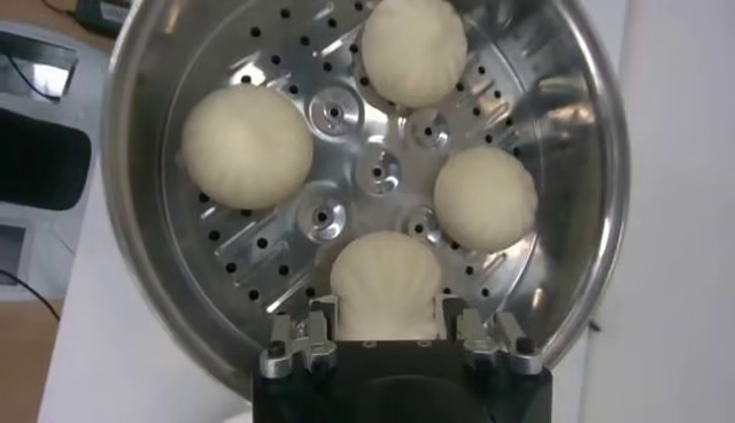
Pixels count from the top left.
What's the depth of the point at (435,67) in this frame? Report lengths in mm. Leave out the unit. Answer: 241
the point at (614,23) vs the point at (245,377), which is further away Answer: point at (614,23)
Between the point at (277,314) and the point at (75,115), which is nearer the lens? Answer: point at (277,314)
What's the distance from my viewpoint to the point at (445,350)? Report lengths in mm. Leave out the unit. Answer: 157
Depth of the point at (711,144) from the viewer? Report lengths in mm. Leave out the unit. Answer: 475
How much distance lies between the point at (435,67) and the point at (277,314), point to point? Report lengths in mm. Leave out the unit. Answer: 190
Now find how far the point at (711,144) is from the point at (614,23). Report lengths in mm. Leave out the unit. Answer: 199
